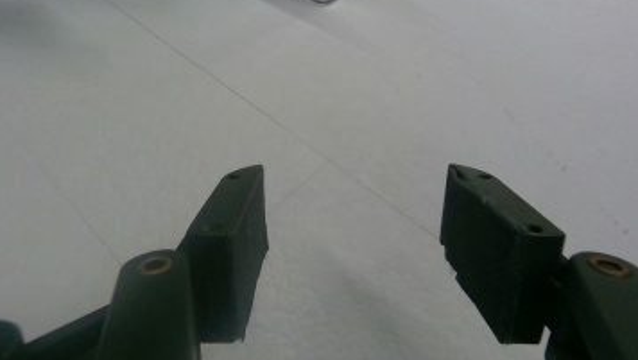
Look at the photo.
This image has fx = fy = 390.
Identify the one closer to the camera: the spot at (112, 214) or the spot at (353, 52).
the spot at (112, 214)
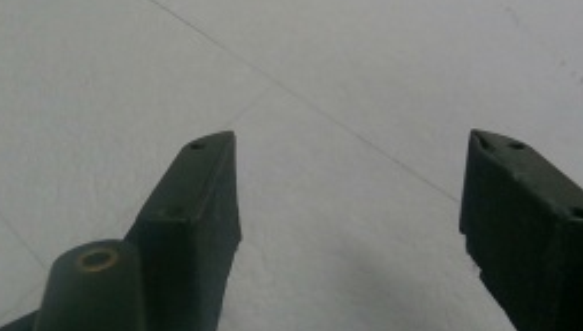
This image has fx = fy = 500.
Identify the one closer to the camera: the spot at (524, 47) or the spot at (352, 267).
the spot at (352, 267)
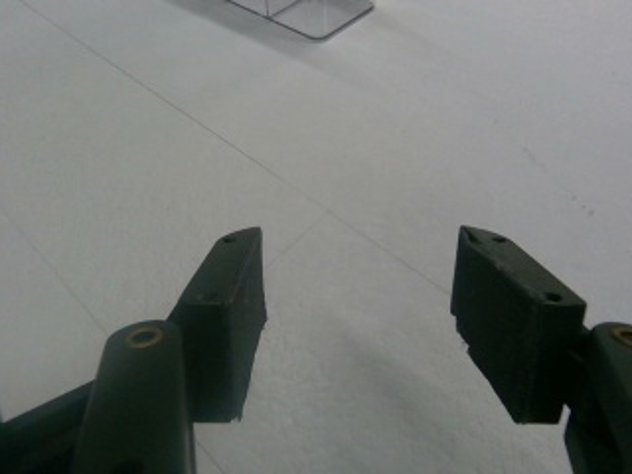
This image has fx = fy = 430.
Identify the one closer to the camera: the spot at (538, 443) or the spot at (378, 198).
the spot at (538, 443)
